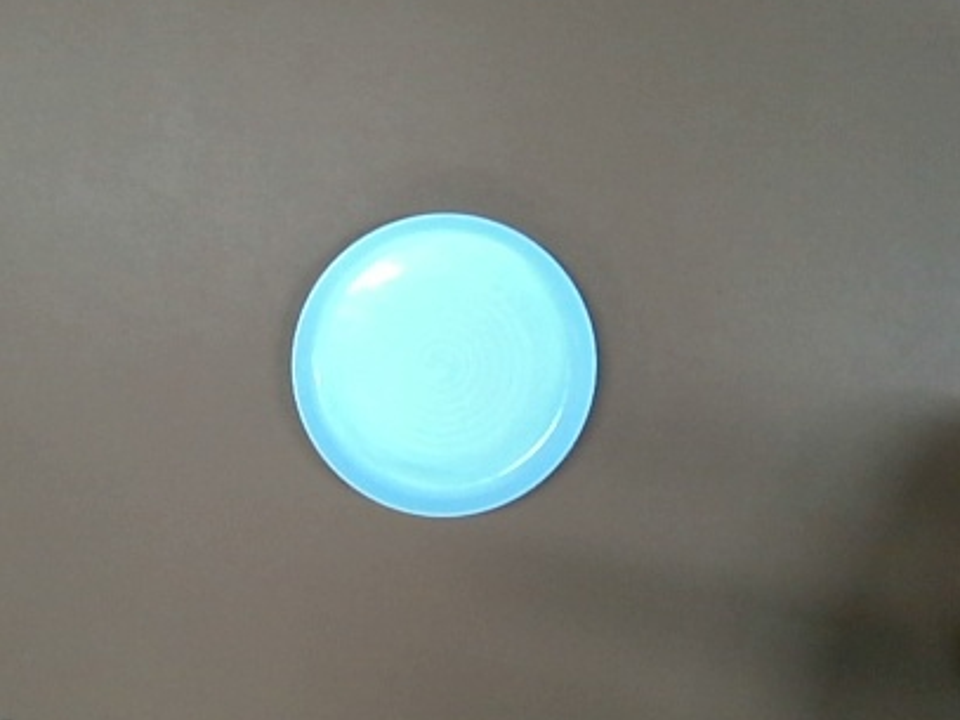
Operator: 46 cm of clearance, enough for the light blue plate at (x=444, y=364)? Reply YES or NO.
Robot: YES
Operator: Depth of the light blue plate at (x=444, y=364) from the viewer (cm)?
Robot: 57.3 cm
